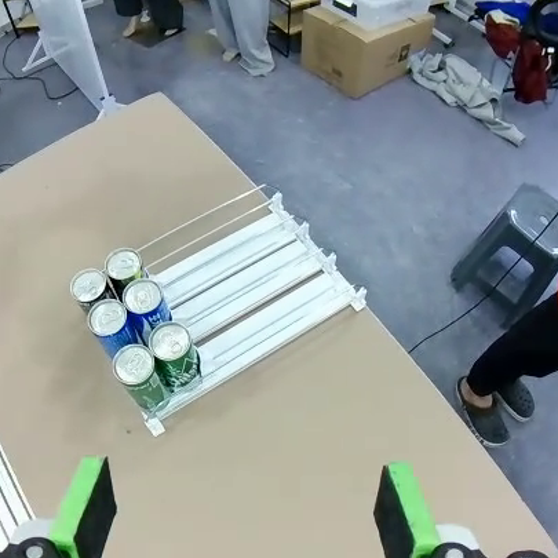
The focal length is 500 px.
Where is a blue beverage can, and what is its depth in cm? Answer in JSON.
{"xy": [143, 295], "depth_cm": 62.6}
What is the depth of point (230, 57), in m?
2.329
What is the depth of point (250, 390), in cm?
71.5
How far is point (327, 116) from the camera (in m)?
2.163
